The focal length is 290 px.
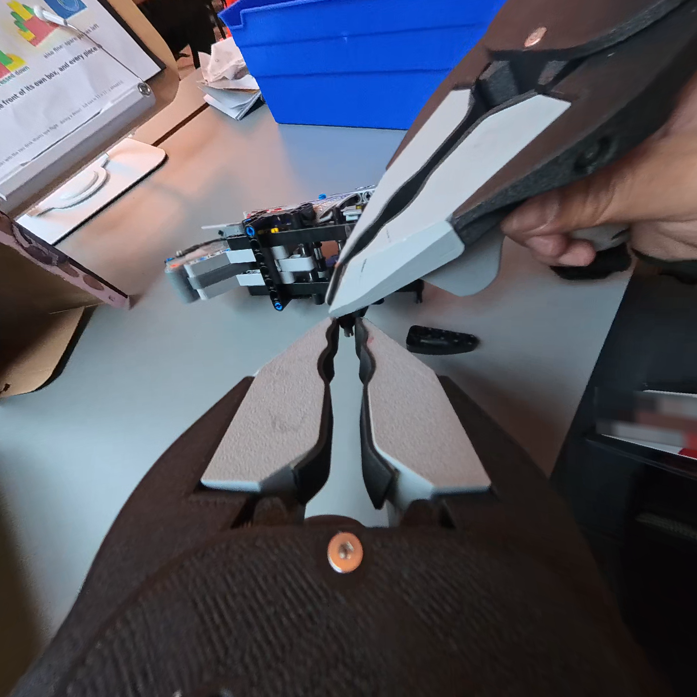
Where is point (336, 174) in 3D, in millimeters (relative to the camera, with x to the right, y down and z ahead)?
(-12, -175, 295)

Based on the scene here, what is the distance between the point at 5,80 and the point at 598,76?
465mm

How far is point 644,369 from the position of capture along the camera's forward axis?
0.230m

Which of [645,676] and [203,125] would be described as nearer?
[645,676]

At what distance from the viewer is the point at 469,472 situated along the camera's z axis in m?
0.067

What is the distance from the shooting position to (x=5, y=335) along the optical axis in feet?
0.926

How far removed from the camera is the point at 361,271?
12.0cm

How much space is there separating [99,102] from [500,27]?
40.3 centimetres

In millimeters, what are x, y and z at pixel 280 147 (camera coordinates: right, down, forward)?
(-81, -240, 348)

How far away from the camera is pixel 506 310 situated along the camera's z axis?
0.601 feet

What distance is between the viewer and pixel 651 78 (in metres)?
0.066

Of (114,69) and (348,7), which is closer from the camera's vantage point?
(348,7)

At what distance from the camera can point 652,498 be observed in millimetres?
179

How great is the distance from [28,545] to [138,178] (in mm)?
410

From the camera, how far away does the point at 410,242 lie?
0.104 m

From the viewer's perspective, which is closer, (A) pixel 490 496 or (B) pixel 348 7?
(A) pixel 490 496

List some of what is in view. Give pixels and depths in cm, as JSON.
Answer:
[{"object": "stand", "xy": [56, 86], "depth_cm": 29.1}, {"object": "part-built lego model", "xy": [264, 256], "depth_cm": 17.0}, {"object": "blue bin", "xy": [339, 68], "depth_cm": 28.2}]

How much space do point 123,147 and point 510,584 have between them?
0.644 meters
